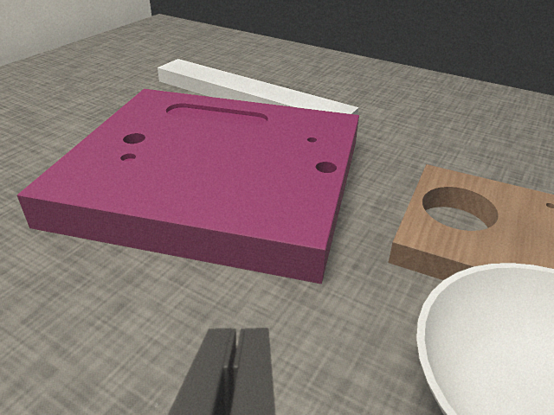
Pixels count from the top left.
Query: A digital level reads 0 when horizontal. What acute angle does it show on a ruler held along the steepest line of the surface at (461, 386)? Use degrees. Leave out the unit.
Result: 32
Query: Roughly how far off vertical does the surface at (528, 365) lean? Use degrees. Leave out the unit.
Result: 90
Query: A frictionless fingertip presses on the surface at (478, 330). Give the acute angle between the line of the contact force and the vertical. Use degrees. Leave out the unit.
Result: 42
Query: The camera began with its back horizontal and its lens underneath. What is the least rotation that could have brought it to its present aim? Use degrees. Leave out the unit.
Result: 53
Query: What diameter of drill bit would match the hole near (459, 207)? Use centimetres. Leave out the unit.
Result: 4
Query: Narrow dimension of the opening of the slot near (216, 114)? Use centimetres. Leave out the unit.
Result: 2
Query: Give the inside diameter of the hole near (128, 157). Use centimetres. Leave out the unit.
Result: 1
